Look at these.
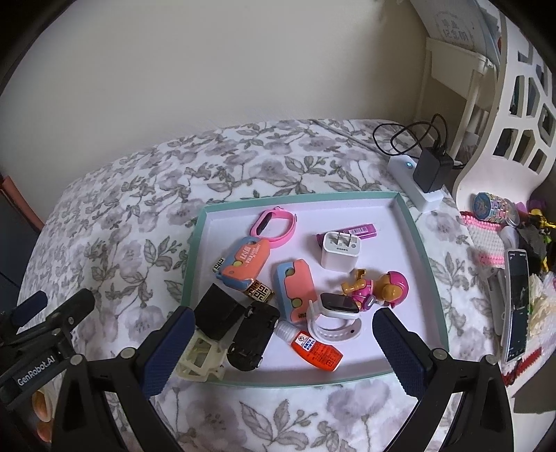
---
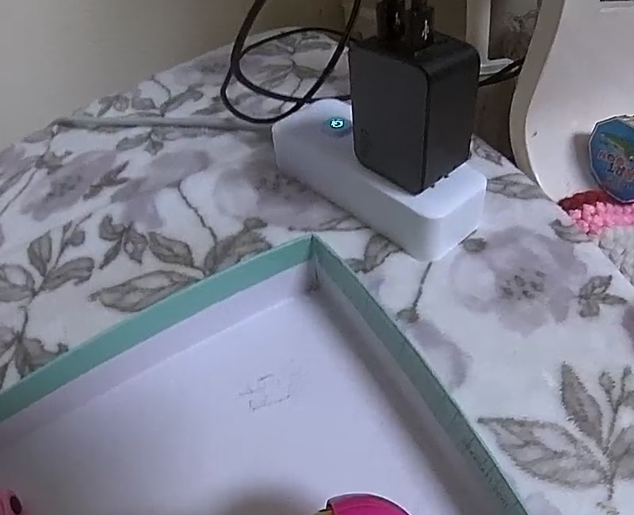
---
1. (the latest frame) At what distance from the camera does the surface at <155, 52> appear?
approximately 0.440 meters
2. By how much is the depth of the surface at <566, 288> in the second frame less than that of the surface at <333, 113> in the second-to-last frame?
0.266 meters
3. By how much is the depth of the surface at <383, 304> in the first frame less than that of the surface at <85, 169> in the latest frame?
0.098 meters
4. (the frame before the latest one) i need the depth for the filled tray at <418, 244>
approximately 0.239 meters
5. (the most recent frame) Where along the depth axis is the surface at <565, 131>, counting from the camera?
approximately 0.289 meters
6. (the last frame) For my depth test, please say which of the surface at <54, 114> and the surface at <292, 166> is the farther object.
the surface at <54, 114>
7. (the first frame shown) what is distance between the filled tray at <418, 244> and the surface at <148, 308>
approximately 0.378 meters
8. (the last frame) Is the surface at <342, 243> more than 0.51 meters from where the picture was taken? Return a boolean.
false
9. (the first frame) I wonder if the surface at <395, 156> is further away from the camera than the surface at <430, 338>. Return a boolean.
true
